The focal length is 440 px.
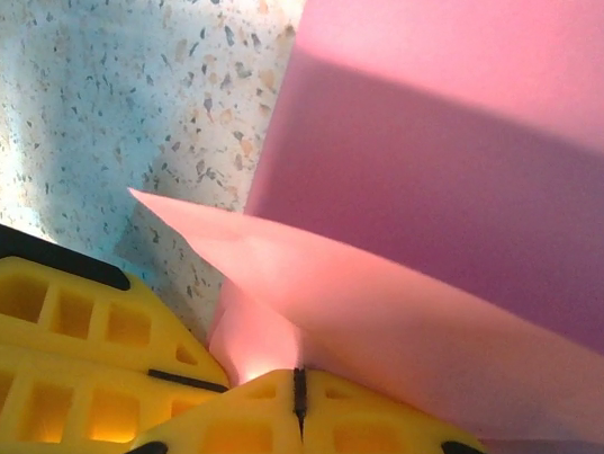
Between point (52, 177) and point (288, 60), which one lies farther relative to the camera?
point (52, 177)

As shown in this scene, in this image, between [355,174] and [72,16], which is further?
[72,16]

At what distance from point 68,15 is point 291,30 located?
77 millimetres

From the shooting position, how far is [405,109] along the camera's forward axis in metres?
0.070

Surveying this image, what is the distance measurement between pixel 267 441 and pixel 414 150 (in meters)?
0.052

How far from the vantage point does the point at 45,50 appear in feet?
0.425

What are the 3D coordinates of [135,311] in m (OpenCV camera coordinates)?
(-0.039, 0.020, 0.102)

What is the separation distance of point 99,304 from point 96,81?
61mm

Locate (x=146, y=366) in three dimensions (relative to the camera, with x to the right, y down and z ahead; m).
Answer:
(-0.033, 0.030, 0.094)

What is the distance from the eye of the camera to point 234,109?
0.297 ft

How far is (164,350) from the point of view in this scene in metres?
0.100

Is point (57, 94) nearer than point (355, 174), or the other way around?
point (355, 174)

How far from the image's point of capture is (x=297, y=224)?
87 mm

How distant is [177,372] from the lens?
98 millimetres

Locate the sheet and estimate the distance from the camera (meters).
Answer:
(465, 180), 0.066 meters

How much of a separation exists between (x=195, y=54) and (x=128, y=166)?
3.9 centimetres

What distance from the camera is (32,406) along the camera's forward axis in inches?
3.03

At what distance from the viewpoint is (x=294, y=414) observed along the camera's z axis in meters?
0.071
